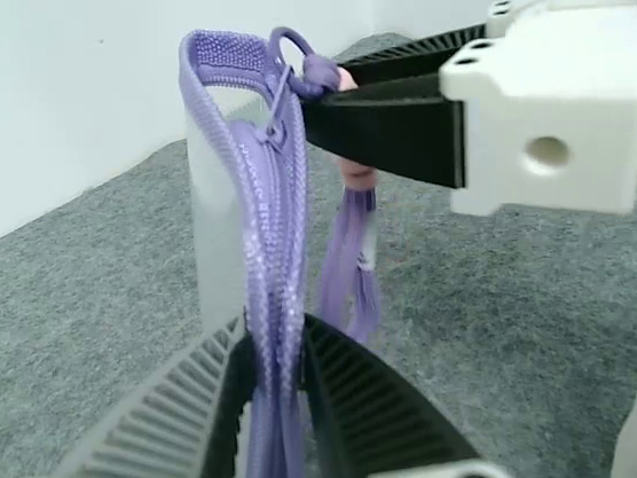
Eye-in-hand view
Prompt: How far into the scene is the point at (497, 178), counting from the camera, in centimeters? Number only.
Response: 13.1

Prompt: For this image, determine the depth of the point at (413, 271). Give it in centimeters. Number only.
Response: 39.1

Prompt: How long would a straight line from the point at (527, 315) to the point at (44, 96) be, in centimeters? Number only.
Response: 45.3

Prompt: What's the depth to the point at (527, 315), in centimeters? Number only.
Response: 34.6

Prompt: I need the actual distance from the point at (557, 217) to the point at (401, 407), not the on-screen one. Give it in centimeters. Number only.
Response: 37.2

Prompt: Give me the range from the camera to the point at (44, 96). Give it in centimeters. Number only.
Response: 47.7

